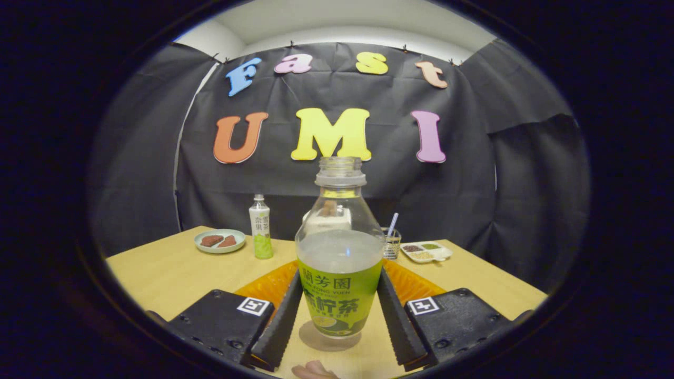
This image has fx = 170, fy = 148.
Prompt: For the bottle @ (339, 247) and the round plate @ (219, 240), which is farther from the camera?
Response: The round plate.

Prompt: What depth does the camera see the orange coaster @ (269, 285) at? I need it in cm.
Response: 9.3 cm.

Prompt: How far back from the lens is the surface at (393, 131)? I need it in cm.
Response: 68.9 cm.

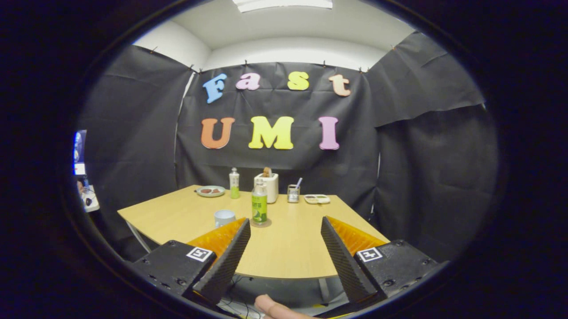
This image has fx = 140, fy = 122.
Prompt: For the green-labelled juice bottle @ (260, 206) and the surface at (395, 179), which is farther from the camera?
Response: The surface at (395, 179).

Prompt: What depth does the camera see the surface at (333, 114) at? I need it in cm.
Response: 108.8 cm.

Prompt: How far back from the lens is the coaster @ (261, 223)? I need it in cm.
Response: 54.0 cm.

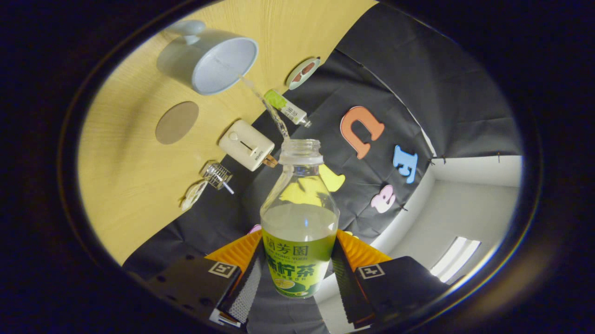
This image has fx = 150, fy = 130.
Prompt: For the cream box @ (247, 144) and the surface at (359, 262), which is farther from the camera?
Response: The cream box @ (247, 144).

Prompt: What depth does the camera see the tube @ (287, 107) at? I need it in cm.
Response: 50.1 cm.

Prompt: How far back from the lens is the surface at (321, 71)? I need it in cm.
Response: 68.5 cm.

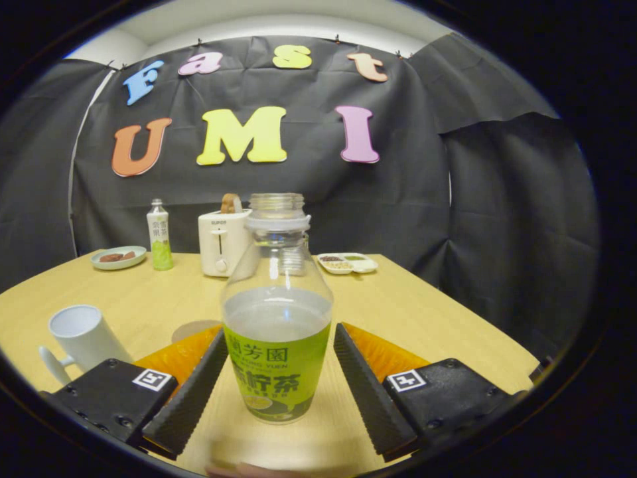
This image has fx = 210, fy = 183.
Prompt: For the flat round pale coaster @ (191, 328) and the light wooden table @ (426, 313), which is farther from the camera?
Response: The light wooden table.

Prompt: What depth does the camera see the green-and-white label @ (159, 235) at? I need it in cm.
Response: 45.8 cm.

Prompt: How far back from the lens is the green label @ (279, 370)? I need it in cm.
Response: 9.8 cm.

